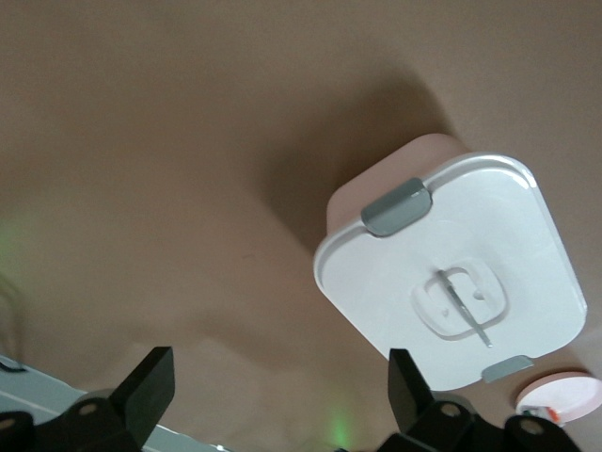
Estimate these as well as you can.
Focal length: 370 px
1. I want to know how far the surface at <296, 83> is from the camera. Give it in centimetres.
42.4 centimetres
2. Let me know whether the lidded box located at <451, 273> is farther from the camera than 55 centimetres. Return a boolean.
false
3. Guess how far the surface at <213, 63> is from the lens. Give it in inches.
16.1 inches
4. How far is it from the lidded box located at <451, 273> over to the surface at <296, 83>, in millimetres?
276 millimetres
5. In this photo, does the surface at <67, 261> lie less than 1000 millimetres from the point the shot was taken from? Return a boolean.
true
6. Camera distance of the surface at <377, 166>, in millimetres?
457 millimetres
